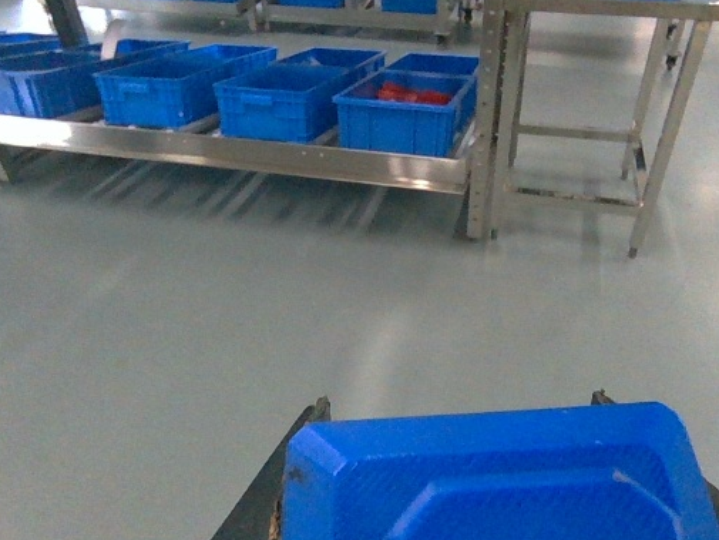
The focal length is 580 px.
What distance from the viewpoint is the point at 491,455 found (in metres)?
0.06

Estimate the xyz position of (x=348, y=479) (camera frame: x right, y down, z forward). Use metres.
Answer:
(-0.001, 0.023, 0.062)

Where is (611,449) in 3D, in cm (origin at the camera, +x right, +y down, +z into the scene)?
(2.9, 2.1, 6.3)

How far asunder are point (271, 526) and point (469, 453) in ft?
0.08

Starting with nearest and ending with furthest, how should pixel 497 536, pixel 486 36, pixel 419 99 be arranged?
pixel 497 536 < pixel 486 36 < pixel 419 99

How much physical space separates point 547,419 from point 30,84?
90.64 inches

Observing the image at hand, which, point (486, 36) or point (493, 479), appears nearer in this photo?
point (493, 479)

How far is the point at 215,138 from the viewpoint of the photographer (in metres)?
1.89

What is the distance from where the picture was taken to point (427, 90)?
2.07 metres

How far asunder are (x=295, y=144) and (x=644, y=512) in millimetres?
1818

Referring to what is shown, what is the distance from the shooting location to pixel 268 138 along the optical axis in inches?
74.71

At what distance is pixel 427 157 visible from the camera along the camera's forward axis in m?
1.70

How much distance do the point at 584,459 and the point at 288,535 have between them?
35mm

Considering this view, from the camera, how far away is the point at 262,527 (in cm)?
6.8

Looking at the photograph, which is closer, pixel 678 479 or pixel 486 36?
pixel 678 479

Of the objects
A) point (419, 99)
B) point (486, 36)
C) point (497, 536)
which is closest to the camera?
point (497, 536)

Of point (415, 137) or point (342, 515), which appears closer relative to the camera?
point (342, 515)

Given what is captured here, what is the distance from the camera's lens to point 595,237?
1.98 m

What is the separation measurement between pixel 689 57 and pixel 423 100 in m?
0.83

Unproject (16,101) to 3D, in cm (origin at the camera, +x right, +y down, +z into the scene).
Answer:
(-114.9, -56.4, 206.2)

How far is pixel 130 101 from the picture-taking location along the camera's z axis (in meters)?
2.00

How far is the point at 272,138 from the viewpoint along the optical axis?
189.4 cm
